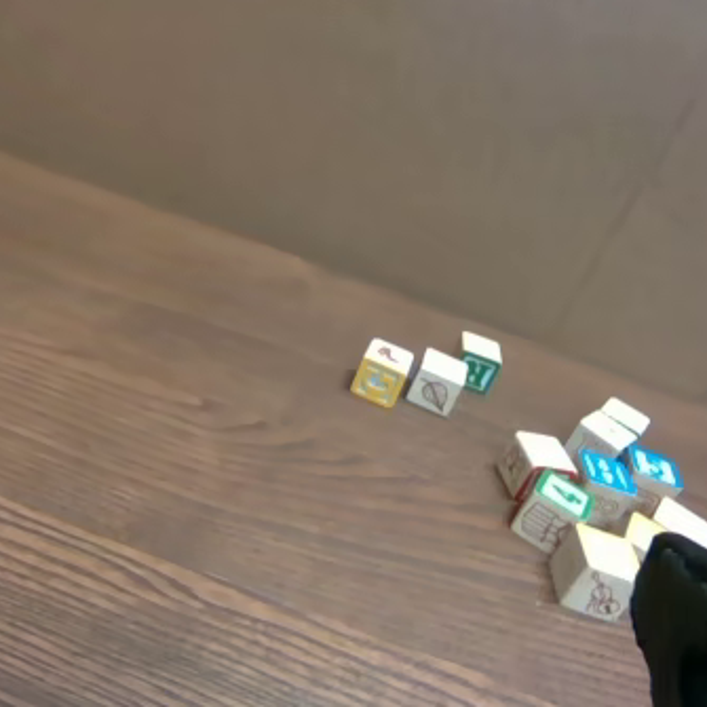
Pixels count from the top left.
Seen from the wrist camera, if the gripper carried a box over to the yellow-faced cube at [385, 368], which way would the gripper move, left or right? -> right
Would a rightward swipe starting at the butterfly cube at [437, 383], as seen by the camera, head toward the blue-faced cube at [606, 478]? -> yes
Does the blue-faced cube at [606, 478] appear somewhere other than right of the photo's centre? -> no
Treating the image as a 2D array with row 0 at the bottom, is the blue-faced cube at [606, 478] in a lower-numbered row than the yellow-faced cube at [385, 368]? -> yes
